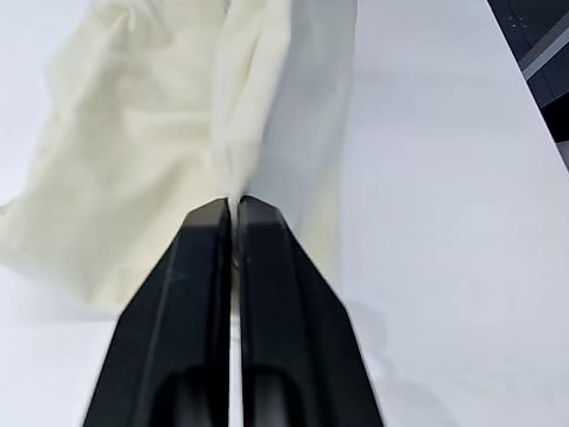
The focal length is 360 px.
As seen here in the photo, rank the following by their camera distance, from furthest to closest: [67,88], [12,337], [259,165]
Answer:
[67,88] > [12,337] > [259,165]

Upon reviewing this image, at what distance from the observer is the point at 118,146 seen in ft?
0.666

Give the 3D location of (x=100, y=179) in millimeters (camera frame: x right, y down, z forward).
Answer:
(-100, -19, 189)

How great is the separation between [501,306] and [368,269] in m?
0.073

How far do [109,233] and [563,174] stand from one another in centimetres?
29.1

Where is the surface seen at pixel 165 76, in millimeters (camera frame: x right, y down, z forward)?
(-79, -91, 232)

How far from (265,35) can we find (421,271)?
15.6 cm

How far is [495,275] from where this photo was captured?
0.702 ft

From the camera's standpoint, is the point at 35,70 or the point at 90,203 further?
the point at 35,70

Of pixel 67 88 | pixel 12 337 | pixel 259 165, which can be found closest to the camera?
pixel 259 165

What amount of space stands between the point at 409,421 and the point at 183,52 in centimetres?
25.5

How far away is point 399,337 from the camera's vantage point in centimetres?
19.2

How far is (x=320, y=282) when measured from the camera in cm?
6.6

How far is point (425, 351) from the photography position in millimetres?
190

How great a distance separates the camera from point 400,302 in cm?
20.0

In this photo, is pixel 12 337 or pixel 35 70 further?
pixel 35 70

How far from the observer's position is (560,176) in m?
0.255

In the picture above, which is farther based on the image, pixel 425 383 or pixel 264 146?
pixel 425 383

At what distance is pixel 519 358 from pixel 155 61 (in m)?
0.276

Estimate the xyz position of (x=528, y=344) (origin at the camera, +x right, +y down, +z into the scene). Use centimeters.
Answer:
(12.6, 6.8, 19.8)

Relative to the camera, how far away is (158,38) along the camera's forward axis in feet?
0.808

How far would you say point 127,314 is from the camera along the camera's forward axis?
2.44 inches

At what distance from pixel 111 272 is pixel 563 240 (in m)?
0.262
